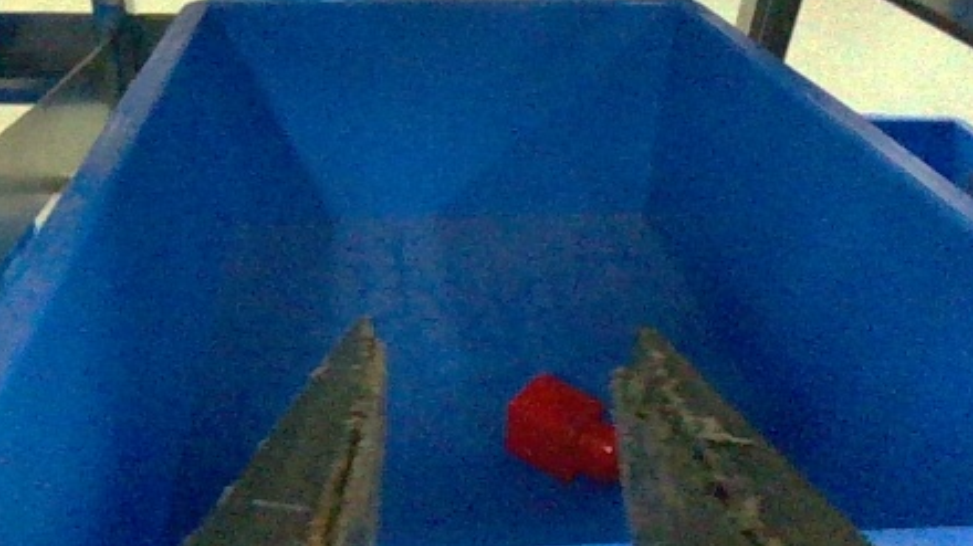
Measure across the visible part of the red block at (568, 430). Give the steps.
Real span ~ 4.4 cm
Edge pixels: (546, 475), (587, 393)
Span in pixels = sqrt((587 - 546)**2 + (475 - 393)**2) = 92 px
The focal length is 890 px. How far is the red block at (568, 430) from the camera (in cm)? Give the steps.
Distance from the camera = focal length * real span / span in pixels = 890 * 4.4 / 92 = 42.6 cm
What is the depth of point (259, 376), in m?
0.51
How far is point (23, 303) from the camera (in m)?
0.27
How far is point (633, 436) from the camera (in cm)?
9.6
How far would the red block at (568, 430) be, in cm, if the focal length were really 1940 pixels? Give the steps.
Distance from the camera = focal length * real span / span in pixels = 1940 * 4.4 / 92 = 92.8 cm
